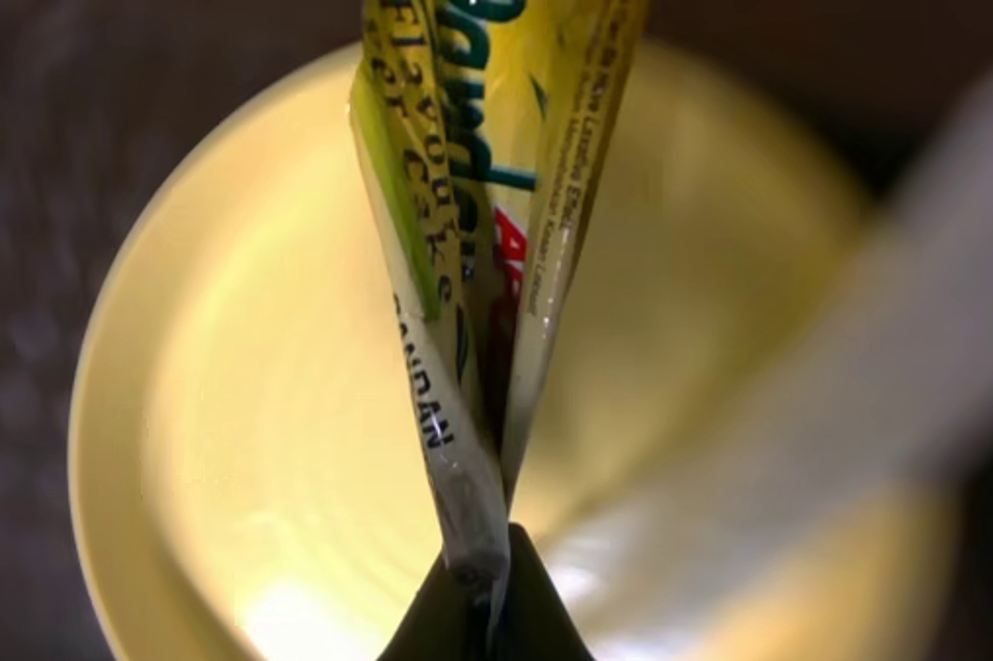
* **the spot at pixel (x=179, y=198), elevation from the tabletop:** 16 millimeters
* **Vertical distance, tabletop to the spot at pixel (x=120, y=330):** 15 millimeters
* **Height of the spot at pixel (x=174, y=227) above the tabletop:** 15 millimeters
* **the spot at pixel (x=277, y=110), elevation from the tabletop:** 17 millimeters
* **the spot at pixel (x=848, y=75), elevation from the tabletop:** 0 millimeters
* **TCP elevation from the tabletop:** 55 millimeters
